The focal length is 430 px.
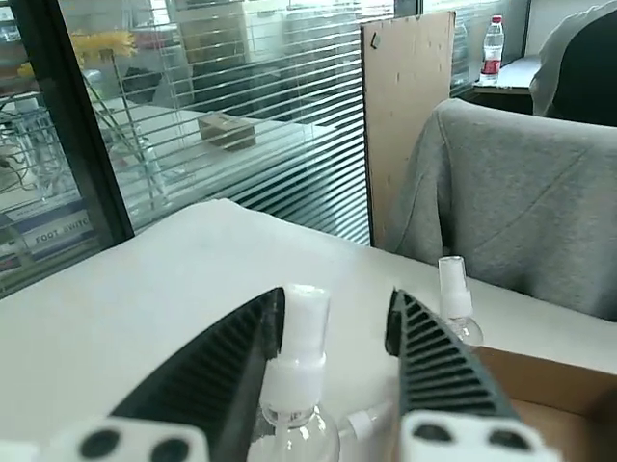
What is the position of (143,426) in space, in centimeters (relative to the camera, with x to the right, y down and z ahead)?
(-2.9, 3.2, 7.2)

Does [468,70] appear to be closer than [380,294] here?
No

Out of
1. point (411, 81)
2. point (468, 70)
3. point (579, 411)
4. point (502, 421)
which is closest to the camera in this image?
point (502, 421)

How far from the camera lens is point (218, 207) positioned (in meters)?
0.757

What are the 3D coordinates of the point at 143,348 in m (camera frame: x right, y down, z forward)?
(-0.185, 0.126, 0.467)

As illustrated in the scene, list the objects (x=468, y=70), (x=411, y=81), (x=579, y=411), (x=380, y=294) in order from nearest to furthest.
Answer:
(x=579, y=411) → (x=380, y=294) → (x=411, y=81) → (x=468, y=70)

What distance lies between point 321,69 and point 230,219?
56.7cm

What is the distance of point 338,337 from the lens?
1.519 feet

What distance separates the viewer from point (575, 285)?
49.6cm

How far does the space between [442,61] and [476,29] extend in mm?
509

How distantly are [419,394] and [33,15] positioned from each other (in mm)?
738

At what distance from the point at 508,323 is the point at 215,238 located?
41.5 centimetres

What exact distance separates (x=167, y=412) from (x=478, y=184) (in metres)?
0.493

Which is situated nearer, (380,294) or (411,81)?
(380,294)

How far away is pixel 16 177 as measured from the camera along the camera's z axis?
65.8 cm

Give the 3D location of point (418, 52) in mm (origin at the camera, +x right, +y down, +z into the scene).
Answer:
(272, -472, 1150)

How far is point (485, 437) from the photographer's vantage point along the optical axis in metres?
0.074

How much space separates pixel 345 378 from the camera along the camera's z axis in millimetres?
414

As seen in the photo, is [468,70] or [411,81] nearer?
[411,81]

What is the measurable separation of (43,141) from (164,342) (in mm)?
415

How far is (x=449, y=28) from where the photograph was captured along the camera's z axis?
1.274 meters

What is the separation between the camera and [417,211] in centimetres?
58.1

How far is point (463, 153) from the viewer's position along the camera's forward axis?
0.509 m
